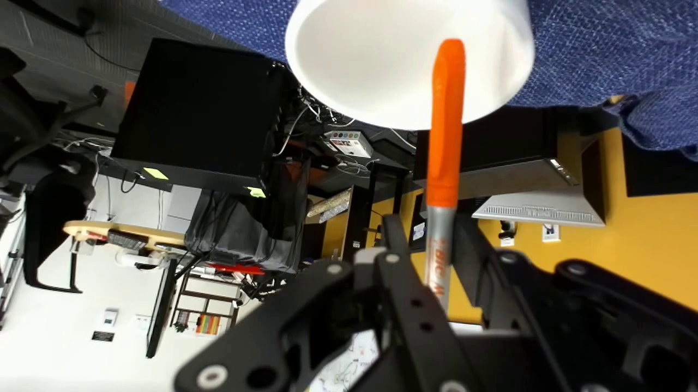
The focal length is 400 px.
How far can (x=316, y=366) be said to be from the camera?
10.9 centimetres

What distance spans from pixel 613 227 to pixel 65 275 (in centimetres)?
332.4

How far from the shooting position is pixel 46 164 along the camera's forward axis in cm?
196.8

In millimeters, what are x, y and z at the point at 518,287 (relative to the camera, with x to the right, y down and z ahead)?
(45, 24, 108)

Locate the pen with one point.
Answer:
(444, 169)

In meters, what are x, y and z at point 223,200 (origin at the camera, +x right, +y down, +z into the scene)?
(-0.523, 0.012, 1.627)

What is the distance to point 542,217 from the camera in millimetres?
1440

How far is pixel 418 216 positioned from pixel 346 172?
0.60 m

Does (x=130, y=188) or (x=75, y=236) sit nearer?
(x=75, y=236)

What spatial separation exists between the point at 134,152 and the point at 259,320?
152.0 cm

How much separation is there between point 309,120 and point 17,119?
1.08 metres

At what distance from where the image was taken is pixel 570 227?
1.57 meters

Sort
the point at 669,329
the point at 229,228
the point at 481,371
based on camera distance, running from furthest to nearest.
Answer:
the point at 229,228 > the point at 669,329 > the point at 481,371

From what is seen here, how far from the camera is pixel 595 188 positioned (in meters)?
1.52

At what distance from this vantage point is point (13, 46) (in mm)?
1722

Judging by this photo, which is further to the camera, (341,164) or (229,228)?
(341,164)

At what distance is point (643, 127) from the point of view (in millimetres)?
471

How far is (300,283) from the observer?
0.12m
